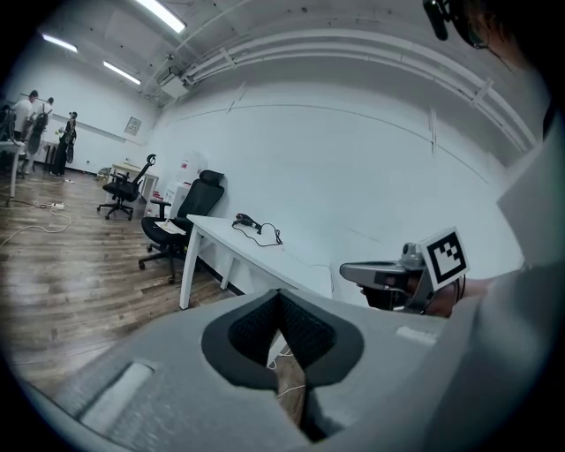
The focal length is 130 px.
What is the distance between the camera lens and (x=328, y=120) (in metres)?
1.07

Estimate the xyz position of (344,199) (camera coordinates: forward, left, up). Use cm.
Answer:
(100.3, -50.9, 20.5)

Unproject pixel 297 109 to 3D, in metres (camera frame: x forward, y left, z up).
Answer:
(1.193, -0.173, 1.275)

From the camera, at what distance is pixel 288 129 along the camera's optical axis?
1.21 m

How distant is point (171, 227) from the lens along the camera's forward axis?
112.7cm

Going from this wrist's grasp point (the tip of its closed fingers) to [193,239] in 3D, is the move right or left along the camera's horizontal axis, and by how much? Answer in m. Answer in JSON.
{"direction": "left", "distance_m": 0.570}

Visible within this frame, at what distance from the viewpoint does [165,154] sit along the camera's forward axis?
223.0 cm

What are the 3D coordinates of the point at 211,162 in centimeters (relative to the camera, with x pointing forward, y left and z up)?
(156.9, 93.3, 82.4)

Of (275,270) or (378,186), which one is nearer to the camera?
(275,270)

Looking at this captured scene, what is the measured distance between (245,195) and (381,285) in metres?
1.34

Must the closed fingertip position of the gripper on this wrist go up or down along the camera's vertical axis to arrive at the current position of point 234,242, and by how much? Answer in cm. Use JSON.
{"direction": "down", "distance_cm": 3.8}

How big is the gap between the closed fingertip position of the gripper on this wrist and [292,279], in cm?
43.5

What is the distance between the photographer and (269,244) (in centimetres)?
83.0

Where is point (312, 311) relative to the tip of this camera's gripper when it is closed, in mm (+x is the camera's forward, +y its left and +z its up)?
(-39, -11, 1)

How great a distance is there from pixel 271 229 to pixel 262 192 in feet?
1.22

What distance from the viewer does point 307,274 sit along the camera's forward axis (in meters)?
0.61

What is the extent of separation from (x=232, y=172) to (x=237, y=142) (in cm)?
41.1

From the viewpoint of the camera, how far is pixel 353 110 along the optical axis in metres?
0.98

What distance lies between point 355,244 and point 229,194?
1325 mm

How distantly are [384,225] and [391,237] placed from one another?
0.350 ft

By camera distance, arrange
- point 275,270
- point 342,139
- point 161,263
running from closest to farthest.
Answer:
point 275,270
point 342,139
point 161,263

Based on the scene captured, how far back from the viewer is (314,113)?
1123mm

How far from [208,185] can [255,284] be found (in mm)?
1205

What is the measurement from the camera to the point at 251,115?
140.6cm

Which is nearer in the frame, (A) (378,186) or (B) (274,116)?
(A) (378,186)

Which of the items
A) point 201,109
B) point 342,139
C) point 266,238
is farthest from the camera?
point 201,109
